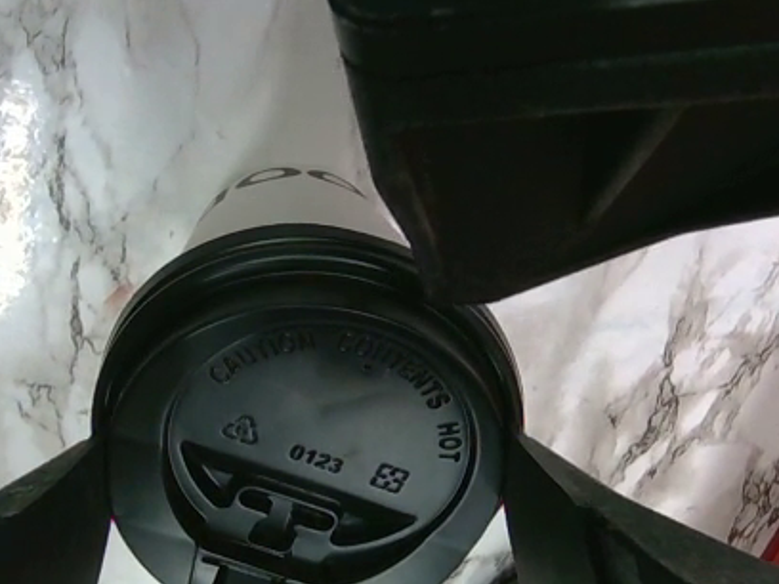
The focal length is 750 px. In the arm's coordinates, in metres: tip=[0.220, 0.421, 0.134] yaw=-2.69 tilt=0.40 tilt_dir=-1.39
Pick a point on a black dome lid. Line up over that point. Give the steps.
Black dome lid: pixel (304, 443)
Spot straight below the gripper: (306, 450)
Error right in the image ≈ 0.000 m
Error up in the image ≈ 0.005 m
Image right, in the arm's axes = (cos(yaw), sin(yaw)) = (cos(-2.69), sin(-2.69)) = (-0.900, -0.436)
Image up, in the arm's axes = (-sin(yaw), cos(yaw)) = (0.436, -0.900)
Move = error right * image right + error up * image up = 0.000 * (-0.900, -0.436) + 0.005 * (0.436, -0.900) = (0.002, -0.005) m
Goal = tip + move = (0.220, 0.421) + (0.002, -0.005) = (0.222, 0.416) m
Length of the move = sqrt(0.002^2 + (-0.005)^2) = 0.005 m
Already lined up (within 0.02 m)? 0.005 < 0.02, so yes
